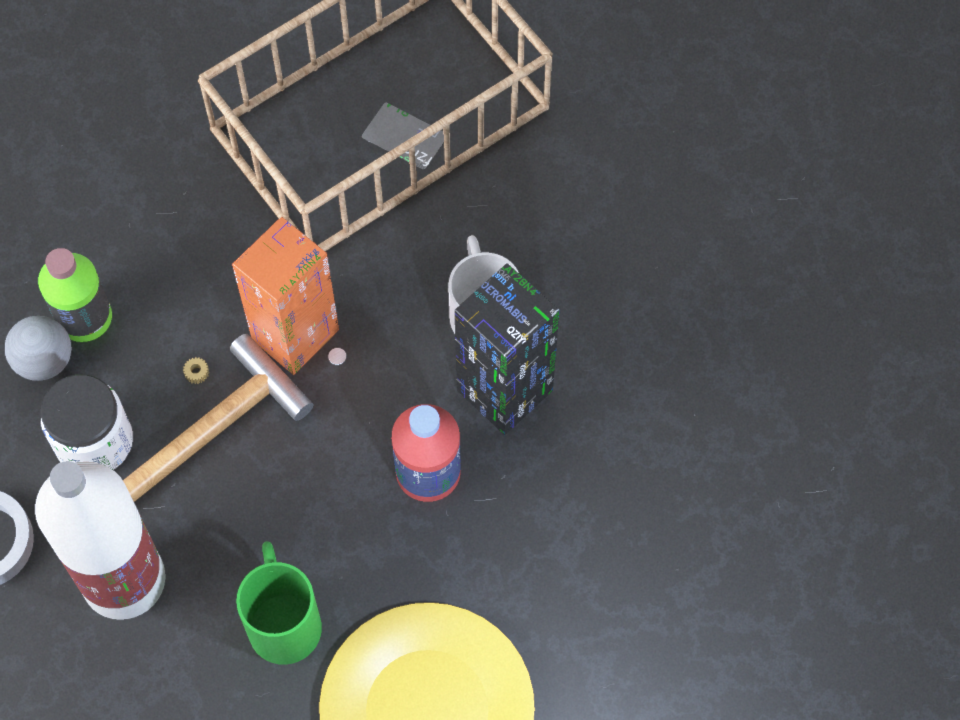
So how far is the gear at pixel (194, 365) from the bottle at pixel (426, 452)? Roughly is fine.

1 ft.

I need to know if the box at pixel (287, 295) is closer than 9 ft to the camera. Write 1 for yes and 0 for no.

1

Please report the distance between the lens and the bottle at pixel (426, 452). Roughly is fine.

7 ft.

How far is the point at (914, 451) located from the box at pixel (287, 295)? Roughly is fine.

2 ft.

Not the pixel distance, the real one: how far is the point at (740, 93) from the point at (387, 698)? Roughly is fine.

3 ft.

Give me the depth of the gear at pixel (194, 365). Roughly is fine.

7 ft.

Could you estimate how far the point at (850, 176) is from the camera? Roughly is fine.

7 ft.

